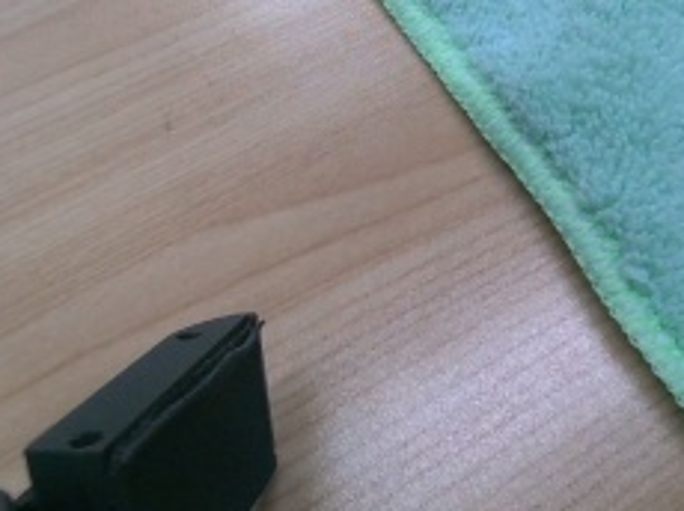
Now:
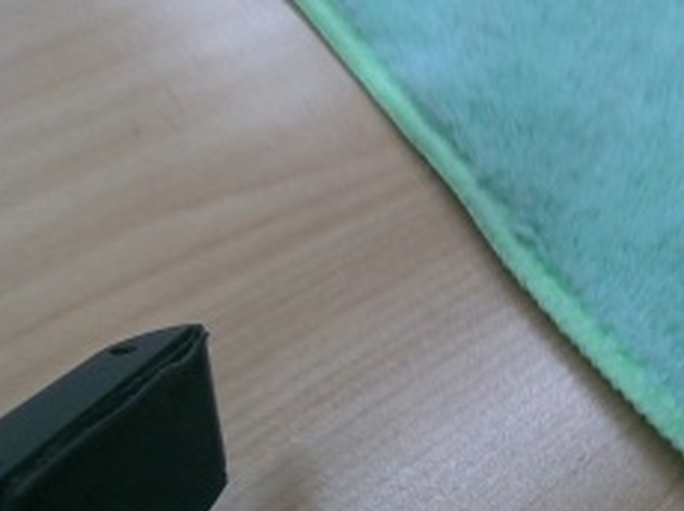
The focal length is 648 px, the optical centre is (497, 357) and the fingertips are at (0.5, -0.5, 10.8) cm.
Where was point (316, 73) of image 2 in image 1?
[378, 53]
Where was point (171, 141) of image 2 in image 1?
[209, 138]
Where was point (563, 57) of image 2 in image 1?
out of view
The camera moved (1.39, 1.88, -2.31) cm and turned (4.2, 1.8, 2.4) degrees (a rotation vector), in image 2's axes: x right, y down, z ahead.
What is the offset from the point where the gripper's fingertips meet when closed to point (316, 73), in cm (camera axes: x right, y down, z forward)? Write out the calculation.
Same point in image 1: (378, 53)
Lens distortion: small
With the camera's turn undone = (378, 53) rotated by (-4.2, -1.8, -2.4) degrees = (349, 113)
Shift in y = 113 − 73 = 40 px
Pixels from centre = 113 − 357 = -244 px
Depth = (focal length × move down − pixels from centre × move ahead) / shift = (648 × 1.88 − (-244) × (-2.31)) / 40 = (1218.24 − 563.64) / 40 = 654.6 / 40 = 16.4 cm
Right of the camera = (x − centre x) × depth / focal length = (316 − 497) × 16.4 / 648 = -4.6 cm
Down from the camera = (y − centre y) × depth / focal length = (73 − 357) × 16.4 / 648 = -7.2 cm
From the fingertips = (right, down, depth) − fingertips = (-4.6, -7.2, 16.4) − (0.5, -0.5, 10.8) = (-5.1, -6.7, 5.6) cm
Between the fingers? no
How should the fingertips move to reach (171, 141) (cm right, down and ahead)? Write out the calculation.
Same point in image 1: (209, 138)
Lens distortion: small
With the camera's turn undone = (209, 138) rotated by (-4.2, -1.8, -2.4) degrees = (183, 199)
Shift in y = 199 − 141 = 58 px
Pixels from centre = 199 − 357 = -158 px
Depth = (focal length × move down − pixels from centre × move ahead) / shift = (648 × 1.88 − (-158) × (-2.31)) / 58 = (1218.24 − 364.98) / 58 = 853.26 / 58 = 14.7 cm
Right of the camera = (x − centre x) × depth / focal length = (171 − 497) × 14.7 / 648 = -7.4 cm
Down from the camera = (y − centre y) × depth / focal length = (141 − 357) × 14.7 / 648 = -4.9 cm
From the fingertips = (right, down, depth) − fingertips = (-7.4, -4.9, 14.7) − (0.5, -0.5, 10.8) = (-7.9, -4.4, 3.9) cm
Between the fingers? no
